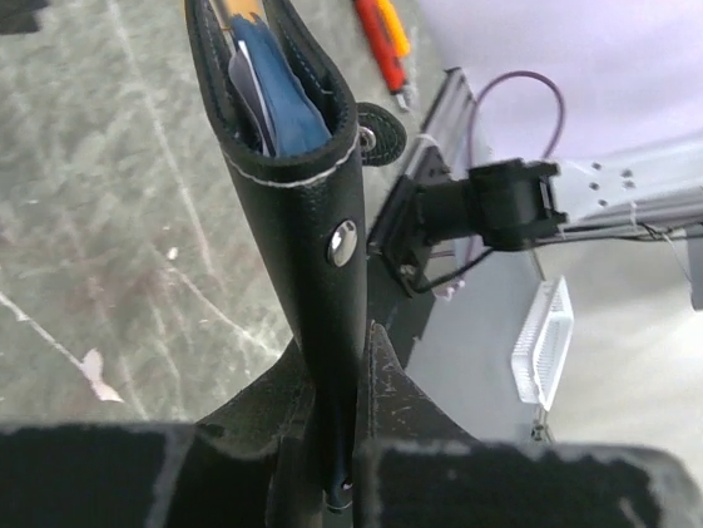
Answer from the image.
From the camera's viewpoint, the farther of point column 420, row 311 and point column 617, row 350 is point column 617, row 350.
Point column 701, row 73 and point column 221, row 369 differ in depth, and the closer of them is point column 221, row 369.
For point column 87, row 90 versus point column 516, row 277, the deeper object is point column 516, row 277.
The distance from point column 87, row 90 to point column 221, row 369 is 180 mm.
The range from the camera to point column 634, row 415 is 1543 mm.
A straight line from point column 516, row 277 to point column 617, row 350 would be 658 mm long.
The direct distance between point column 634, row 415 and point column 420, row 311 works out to 1287 mm.
